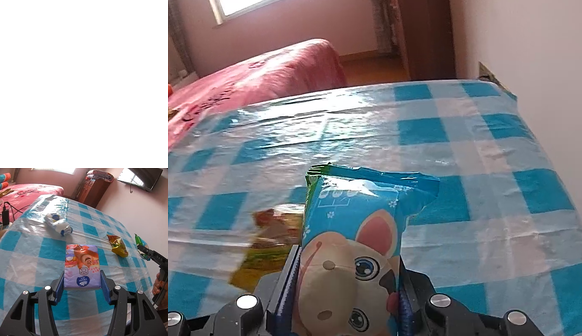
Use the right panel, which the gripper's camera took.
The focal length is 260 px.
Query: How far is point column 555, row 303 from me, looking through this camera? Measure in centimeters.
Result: 13
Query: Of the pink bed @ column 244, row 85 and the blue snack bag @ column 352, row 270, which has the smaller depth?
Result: blue snack bag
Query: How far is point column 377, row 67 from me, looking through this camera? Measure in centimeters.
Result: 223
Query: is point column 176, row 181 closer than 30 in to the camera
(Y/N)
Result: Y
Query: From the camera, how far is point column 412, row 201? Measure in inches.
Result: 5
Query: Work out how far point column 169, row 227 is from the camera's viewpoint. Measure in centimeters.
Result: 24
